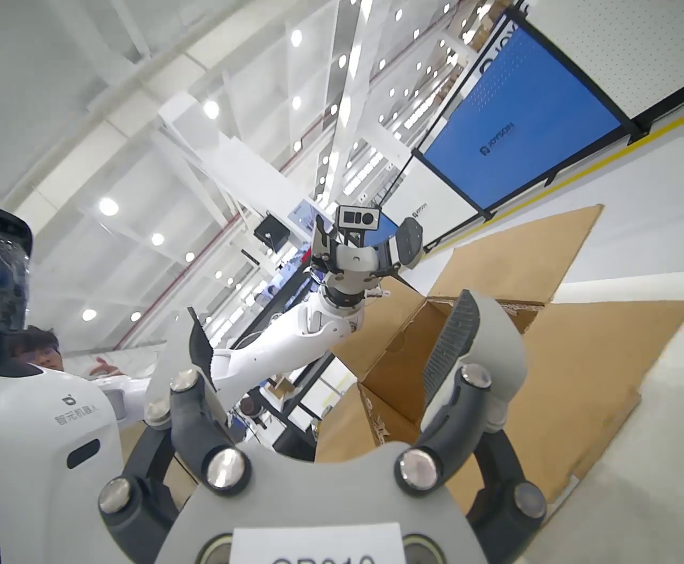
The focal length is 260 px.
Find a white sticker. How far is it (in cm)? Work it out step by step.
Location: (315, 545)
Edge pixels: (232, 543), (402, 543)
Size in the image = 402 − 232 = 170 px
Actual size ≈ 3.5 cm
Depth = focal length × actual size ÷ size in the image = 260 × 3.5 ÷ 170 = 5.4 cm
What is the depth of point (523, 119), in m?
1.91
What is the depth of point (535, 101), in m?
1.77
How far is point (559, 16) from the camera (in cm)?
132.4
